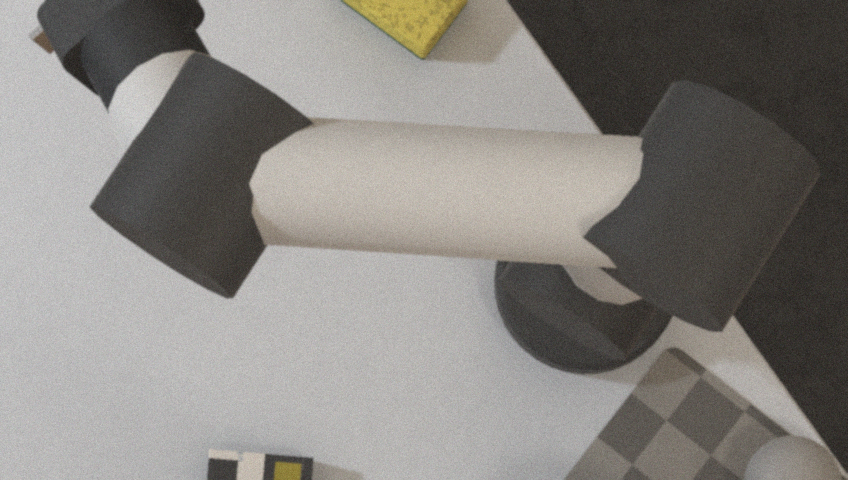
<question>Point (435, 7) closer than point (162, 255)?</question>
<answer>no</answer>
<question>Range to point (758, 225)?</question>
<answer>Close to 1.74 m.</answer>
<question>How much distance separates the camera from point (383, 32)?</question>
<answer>Close to 2.24 m.</answer>
